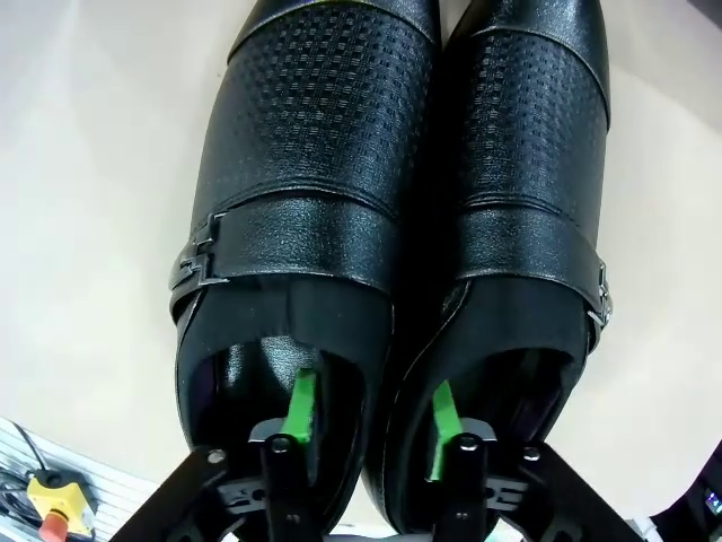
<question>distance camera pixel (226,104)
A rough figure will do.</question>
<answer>Approximately 129mm</answer>
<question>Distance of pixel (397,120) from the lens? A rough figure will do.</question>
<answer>Approximately 118mm</answer>
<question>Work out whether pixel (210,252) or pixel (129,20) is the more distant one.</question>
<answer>Pixel (129,20)</answer>
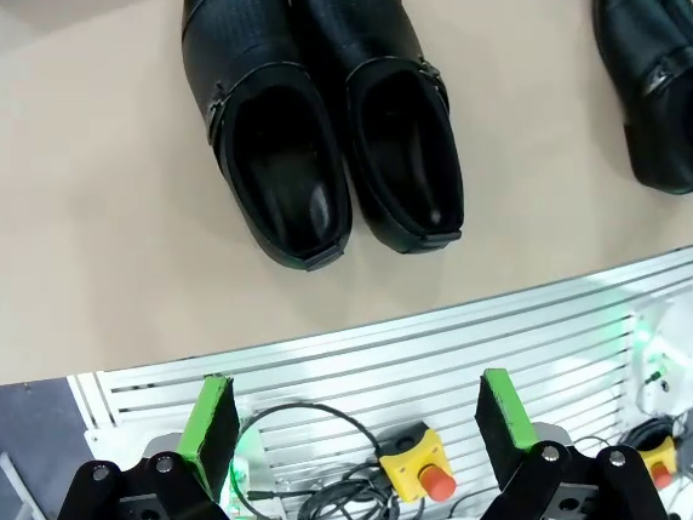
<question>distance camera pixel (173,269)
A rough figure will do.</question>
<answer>Approximately 335mm</answer>
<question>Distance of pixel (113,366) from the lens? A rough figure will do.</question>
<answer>Approximately 342mm</answer>
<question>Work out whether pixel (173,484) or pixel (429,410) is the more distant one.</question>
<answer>Pixel (429,410)</answer>
